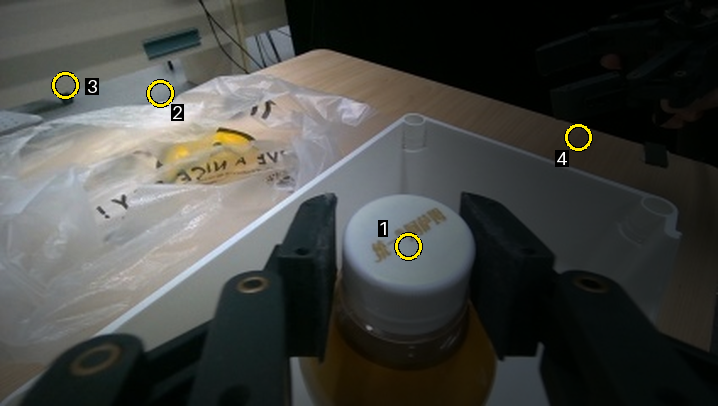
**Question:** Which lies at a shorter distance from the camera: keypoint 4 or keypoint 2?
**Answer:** Keypoint 4

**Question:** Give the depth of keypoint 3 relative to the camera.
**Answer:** Approximately 116.6 cm

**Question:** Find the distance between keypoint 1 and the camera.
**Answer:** Approximately 8.2 cm

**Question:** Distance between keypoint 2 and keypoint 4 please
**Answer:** Approximately 195.3 cm

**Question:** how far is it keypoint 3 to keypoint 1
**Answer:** Approximately 149.4 cm

